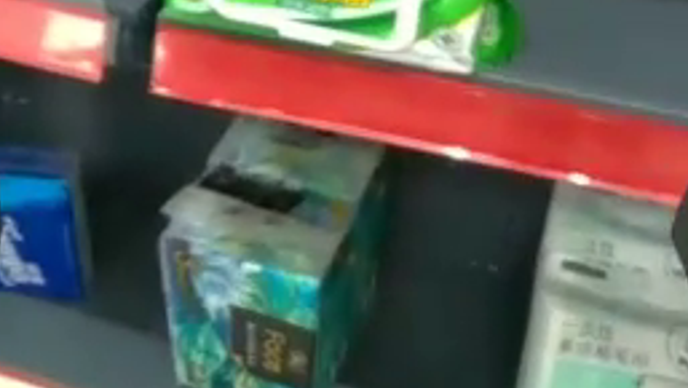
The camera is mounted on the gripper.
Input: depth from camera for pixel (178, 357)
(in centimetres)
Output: 73.5 centimetres
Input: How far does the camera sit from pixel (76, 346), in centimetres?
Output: 78.3 centimetres
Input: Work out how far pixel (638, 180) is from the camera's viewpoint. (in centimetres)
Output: 46.9 centimetres
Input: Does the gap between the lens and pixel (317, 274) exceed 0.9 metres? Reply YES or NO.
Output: NO
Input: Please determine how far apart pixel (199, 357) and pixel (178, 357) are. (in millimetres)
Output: 23 millimetres
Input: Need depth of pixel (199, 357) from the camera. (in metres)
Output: 0.725 metres
